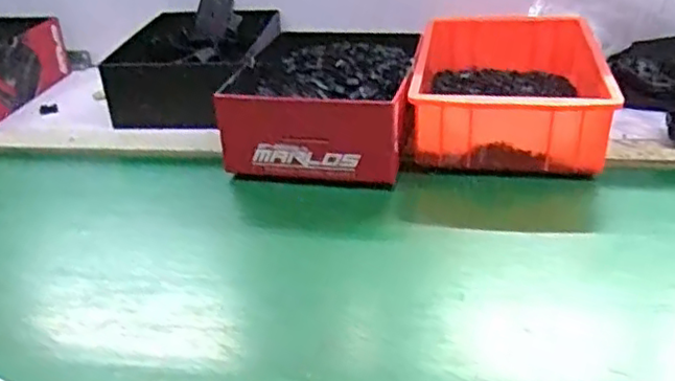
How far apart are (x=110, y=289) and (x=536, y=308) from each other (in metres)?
0.354

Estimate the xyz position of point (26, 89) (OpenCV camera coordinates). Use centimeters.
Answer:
(-42.8, -13.9, 92.8)

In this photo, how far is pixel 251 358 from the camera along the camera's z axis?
1.665 ft

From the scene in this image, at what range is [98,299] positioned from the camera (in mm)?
563

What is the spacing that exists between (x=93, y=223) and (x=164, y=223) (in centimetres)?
7.0

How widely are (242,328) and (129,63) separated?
463mm

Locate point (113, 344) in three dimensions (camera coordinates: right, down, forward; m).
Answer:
(-0.172, 0.118, 0.516)

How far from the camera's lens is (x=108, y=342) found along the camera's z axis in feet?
1.700

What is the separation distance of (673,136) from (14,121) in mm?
796

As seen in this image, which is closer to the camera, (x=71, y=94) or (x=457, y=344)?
(x=457, y=344)

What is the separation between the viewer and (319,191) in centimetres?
71.4

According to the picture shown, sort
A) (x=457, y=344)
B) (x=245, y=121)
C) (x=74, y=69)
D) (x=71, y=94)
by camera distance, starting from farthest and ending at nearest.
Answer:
(x=74, y=69) > (x=71, y=94) > (x=245, y=121) > (x=457, y=344)

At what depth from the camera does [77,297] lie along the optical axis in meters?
0.566

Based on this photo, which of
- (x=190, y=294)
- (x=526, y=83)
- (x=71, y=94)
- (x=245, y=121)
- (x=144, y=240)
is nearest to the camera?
(x=190, y=294)

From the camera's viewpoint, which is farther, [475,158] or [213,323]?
[475,158]

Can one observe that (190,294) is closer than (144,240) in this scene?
Yes

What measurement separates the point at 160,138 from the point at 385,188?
1.026 ft

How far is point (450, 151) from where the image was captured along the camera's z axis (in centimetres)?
69.3

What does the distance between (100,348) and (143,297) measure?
0.222 ft

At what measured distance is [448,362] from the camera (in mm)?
483

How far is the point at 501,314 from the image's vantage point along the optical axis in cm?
52.8

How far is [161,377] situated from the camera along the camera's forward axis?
495mm

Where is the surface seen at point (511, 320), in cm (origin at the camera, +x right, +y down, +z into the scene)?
(13.5, 10.1, 52.2)
